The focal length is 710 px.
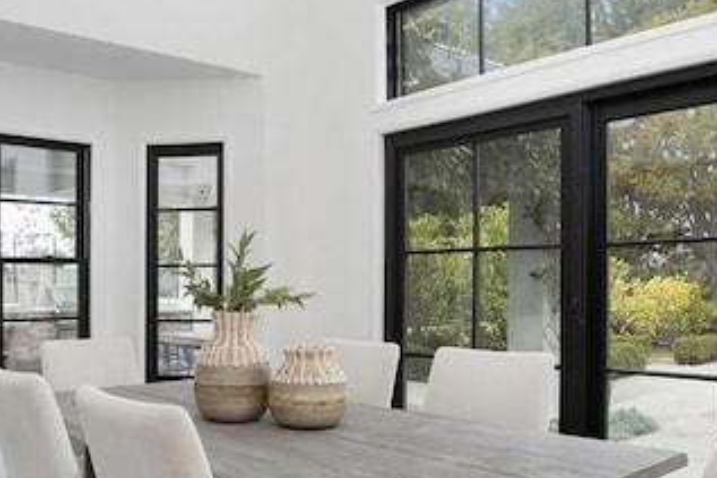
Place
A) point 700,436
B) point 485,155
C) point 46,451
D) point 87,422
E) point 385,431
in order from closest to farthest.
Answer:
point 87,422
point 46,451
point 385,431
point 700,436
point 485,155

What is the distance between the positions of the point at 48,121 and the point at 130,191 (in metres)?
0.63

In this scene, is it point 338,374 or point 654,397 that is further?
point 654,397

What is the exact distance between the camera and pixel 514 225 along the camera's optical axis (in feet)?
11.9

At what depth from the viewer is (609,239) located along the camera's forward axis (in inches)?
132

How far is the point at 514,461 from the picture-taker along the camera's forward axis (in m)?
1.76

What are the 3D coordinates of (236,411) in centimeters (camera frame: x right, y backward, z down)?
(-38, -212, 53)

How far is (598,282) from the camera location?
3355 millimetres

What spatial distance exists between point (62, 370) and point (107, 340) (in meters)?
0.25

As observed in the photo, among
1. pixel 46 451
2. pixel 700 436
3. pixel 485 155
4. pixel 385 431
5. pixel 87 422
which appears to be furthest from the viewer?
pixel 485 155

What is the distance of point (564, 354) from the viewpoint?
11.2 ft

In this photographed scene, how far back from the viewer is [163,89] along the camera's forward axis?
4.32m

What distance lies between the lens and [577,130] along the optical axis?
3.39 m

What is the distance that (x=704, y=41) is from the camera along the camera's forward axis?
299 cm

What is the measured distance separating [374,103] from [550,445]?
8.57 feet

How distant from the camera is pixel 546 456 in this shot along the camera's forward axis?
1818 millimetres

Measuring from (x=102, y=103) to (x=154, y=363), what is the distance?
64.8 inches

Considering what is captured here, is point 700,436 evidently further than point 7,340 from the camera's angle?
No

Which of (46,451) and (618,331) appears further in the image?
(618,331)

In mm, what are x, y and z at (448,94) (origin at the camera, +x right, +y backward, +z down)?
(442, -3810, -739)

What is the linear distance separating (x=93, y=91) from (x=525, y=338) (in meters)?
2.85

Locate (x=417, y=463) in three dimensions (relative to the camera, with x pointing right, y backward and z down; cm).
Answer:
(13, -170, 53)

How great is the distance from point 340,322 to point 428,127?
122 cm
